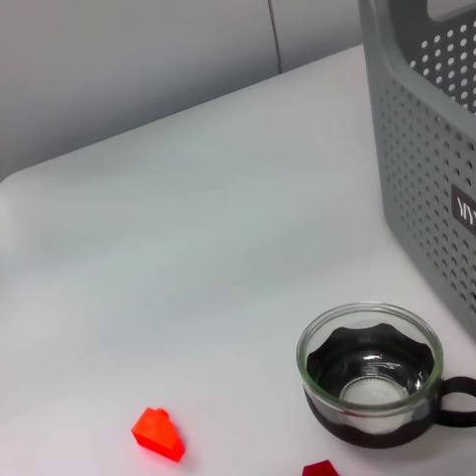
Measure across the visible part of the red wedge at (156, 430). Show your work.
Real size ≈ 3.3 cm
Edge pixels: (140, 418), (184, 451)
Size in the image = sqrt((184 - 140)^2 + (451 - 418)^2) = 55 px
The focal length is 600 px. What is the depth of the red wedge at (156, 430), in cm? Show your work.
Distance = focal length * real size / size in the image = 600 * 3.3 / 55 = 36.0 cm
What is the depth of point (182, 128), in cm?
67.4
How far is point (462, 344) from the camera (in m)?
0.361
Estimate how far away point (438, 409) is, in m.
0.318
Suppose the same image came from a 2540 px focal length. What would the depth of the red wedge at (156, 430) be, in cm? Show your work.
Distance = focal length * real size / size in the image = 2540 * 3.3 / 55 = 152.4 cm
